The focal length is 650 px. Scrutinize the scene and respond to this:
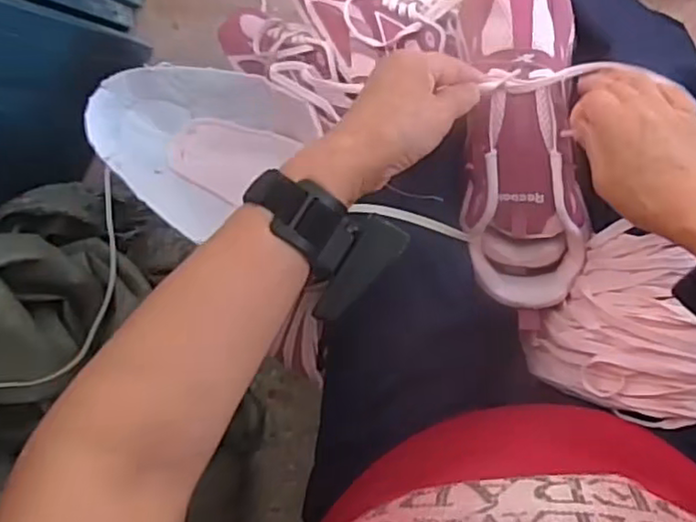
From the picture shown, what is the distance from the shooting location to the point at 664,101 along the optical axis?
0.39 metres

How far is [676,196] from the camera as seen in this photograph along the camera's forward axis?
343 mm

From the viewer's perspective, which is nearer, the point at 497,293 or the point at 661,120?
the point at 661,120

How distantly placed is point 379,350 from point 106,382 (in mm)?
207

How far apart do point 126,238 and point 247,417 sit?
0.31 meters

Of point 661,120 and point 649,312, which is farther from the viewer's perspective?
point 649,312

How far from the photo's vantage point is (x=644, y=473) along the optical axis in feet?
1.16

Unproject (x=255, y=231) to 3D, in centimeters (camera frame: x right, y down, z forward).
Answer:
(-4.5, -1.6, 34.4)

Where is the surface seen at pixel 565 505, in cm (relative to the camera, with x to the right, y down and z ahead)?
(8.5, 9.4, 25.1)

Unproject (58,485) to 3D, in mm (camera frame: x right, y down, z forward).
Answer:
(-116, 91, 296)

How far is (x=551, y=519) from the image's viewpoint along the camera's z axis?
0.24 m

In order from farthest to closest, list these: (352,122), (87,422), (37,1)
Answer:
(37,1) > (352,122) > (87,422)

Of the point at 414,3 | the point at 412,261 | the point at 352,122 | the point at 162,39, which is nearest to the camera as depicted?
the point at 352,122

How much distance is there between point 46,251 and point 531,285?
23.69 inches

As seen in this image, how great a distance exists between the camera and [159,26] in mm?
978

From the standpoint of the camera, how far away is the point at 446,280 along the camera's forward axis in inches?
19.07

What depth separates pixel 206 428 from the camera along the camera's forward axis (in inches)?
13.25

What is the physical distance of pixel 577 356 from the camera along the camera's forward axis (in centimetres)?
44.8

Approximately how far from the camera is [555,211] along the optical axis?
0.44 meters

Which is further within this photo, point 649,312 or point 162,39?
point 162,39

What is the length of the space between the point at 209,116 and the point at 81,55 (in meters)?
0.33

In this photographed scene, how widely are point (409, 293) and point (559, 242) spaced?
119mm

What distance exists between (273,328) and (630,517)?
199mm
